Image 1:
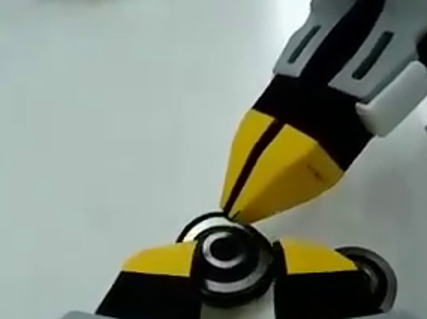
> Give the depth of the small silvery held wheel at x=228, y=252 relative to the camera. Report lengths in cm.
14.2 cm
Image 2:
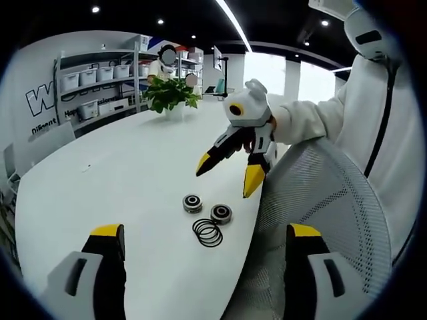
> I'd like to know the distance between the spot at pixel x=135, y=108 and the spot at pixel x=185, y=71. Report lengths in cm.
197.6 cm
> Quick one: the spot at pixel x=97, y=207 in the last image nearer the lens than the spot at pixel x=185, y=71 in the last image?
yep
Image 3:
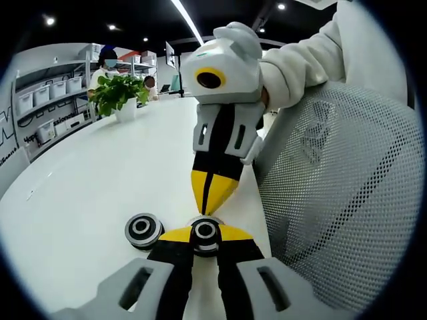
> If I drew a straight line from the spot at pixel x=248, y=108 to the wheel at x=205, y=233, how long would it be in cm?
13.4 cm
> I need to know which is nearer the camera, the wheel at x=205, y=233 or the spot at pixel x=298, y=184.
the wheel at x=205, y=233
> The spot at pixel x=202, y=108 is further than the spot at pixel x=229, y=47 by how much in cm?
7.7 cm
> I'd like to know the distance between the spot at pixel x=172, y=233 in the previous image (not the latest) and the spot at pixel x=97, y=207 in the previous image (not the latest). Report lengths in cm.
22.1 cm
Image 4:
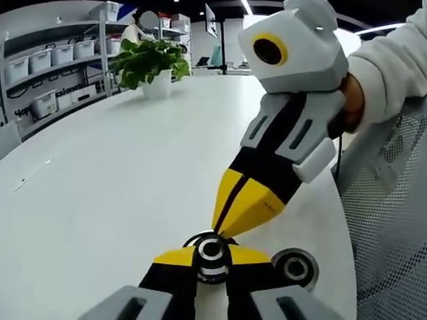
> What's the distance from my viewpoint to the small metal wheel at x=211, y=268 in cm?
11.1 cm
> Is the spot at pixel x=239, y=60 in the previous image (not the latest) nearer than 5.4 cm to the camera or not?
nope
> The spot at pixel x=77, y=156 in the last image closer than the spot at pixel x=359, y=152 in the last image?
nope
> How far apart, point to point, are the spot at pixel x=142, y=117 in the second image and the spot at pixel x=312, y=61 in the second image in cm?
575.3 cm
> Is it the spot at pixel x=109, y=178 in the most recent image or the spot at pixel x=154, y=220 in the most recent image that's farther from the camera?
the spot at pixel x=109, y=178 in the most recent image
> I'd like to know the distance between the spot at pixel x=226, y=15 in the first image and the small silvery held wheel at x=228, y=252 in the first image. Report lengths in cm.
44.6 cm
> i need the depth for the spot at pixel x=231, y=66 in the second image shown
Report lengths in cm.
461.1 cm
